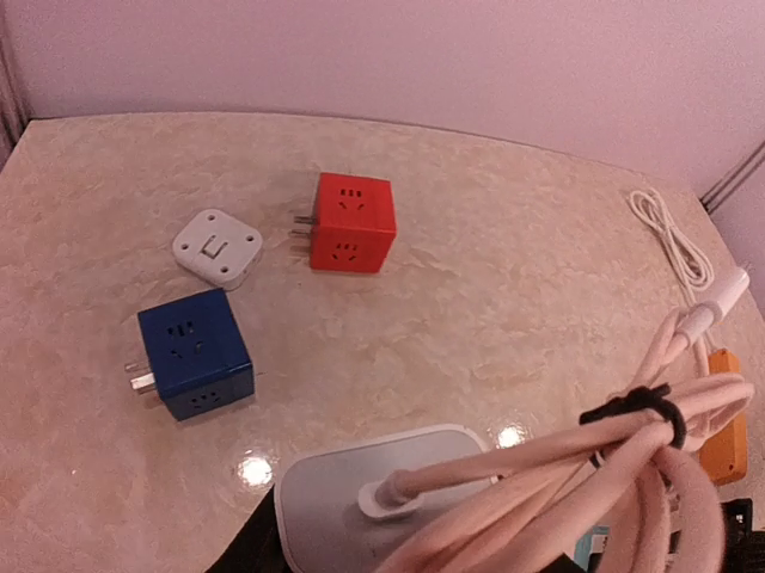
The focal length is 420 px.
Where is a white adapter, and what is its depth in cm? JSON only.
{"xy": [219, 247], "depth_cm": 31.5}
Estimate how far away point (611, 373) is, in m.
0.375
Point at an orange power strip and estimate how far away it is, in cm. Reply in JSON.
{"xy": [723, 453], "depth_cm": 31.9}
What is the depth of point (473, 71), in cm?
43.7
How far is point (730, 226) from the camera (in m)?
0.677
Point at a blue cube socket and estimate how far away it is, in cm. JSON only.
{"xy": [200, 363], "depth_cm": 22.3}
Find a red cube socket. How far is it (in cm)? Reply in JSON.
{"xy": [354, 227], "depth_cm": 30.7}
